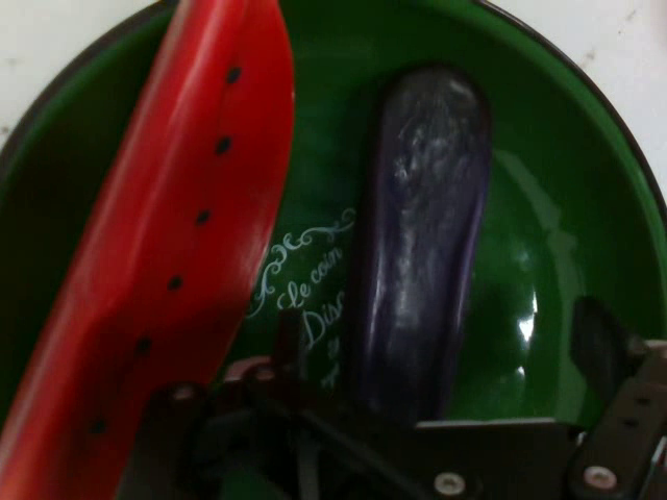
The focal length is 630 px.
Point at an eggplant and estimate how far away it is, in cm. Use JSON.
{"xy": [423, 239], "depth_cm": 18.5}
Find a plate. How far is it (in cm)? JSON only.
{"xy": [541, 199], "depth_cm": 21.1}
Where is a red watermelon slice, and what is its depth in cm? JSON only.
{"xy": [176, 239], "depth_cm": 14.5}
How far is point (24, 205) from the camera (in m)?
0.183
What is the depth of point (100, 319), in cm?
13.2
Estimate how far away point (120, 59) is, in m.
0.183
